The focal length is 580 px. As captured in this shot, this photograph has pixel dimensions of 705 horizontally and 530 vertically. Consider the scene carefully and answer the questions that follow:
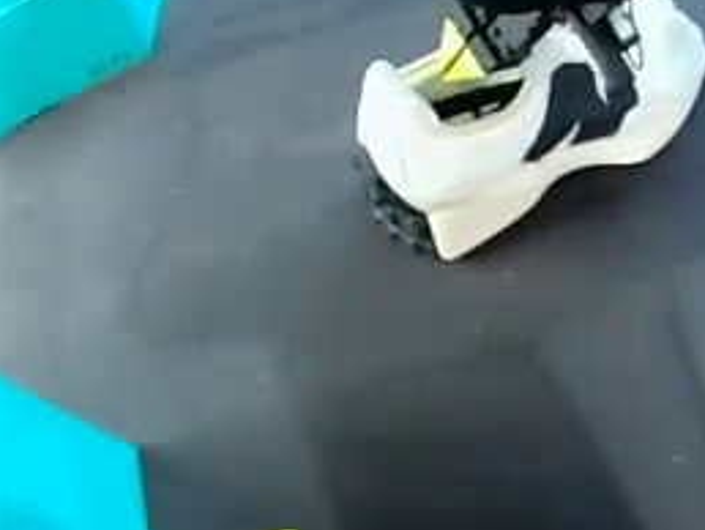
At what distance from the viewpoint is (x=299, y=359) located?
1.162 feet

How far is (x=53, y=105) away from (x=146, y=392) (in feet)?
1.316

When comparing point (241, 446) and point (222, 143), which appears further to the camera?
point (222, 143)

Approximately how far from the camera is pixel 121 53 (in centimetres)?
56.2

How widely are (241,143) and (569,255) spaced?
27.4cm

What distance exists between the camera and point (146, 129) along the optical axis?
0.511 m

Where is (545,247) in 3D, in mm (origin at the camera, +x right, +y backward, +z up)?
(121, -352, 12)

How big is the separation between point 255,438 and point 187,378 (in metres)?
0.067

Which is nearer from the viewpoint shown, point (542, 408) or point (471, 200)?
point (542, 408)

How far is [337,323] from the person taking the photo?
360 mm

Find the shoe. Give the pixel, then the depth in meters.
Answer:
(534, 121), 0.305 meters

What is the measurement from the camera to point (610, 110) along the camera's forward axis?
32.7 centimetres

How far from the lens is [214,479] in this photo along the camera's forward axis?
12.92 inches

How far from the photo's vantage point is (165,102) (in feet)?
1.721

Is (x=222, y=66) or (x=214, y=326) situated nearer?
(x=214, y=326)

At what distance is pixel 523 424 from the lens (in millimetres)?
299

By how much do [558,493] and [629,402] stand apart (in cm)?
6.6

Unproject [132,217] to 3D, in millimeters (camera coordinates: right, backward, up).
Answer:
(-184, -456, 42)
